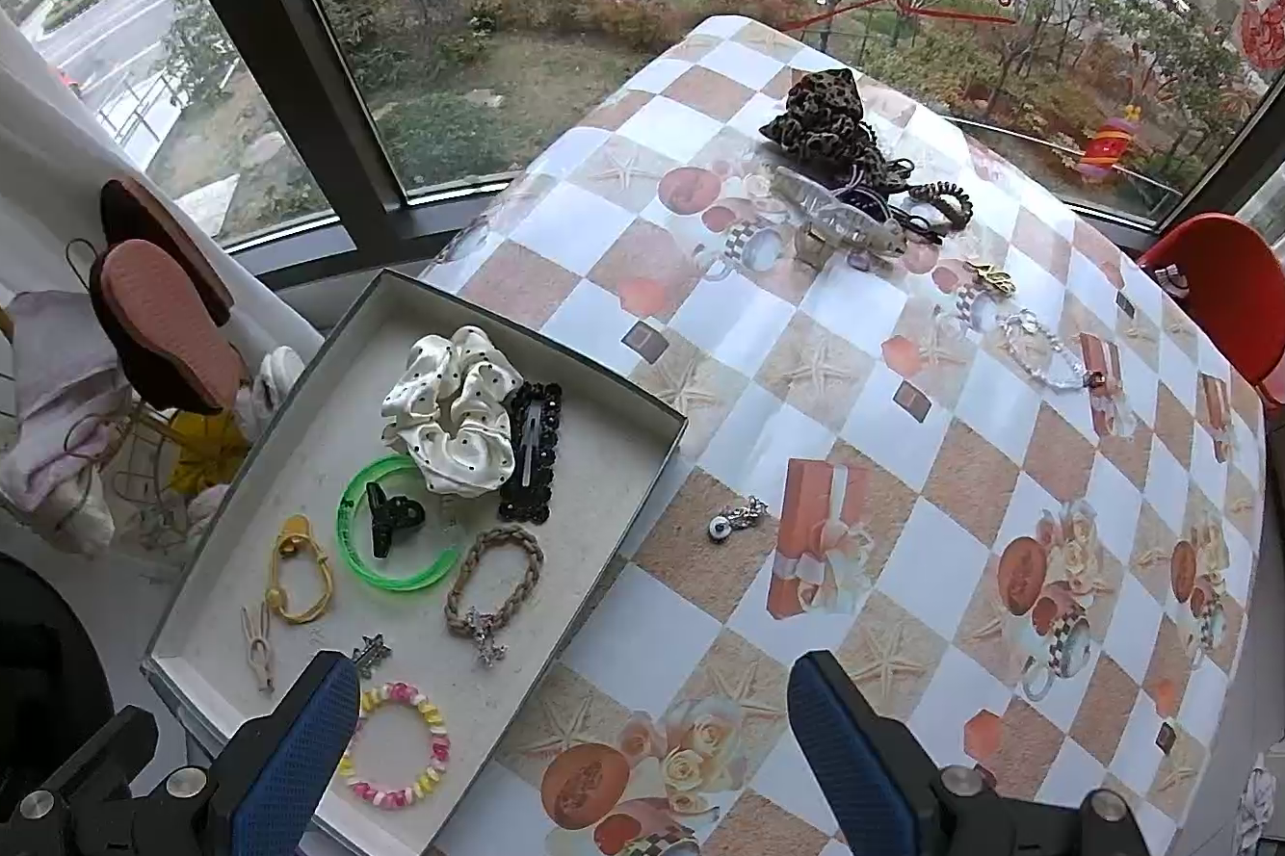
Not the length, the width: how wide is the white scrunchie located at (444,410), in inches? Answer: about 2.7 inches
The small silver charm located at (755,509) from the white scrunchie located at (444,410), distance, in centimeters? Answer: about 18.3 centimeters
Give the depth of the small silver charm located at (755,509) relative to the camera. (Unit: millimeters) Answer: about 324 millimeters
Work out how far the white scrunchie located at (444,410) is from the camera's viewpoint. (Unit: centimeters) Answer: about 32.0 centimeters
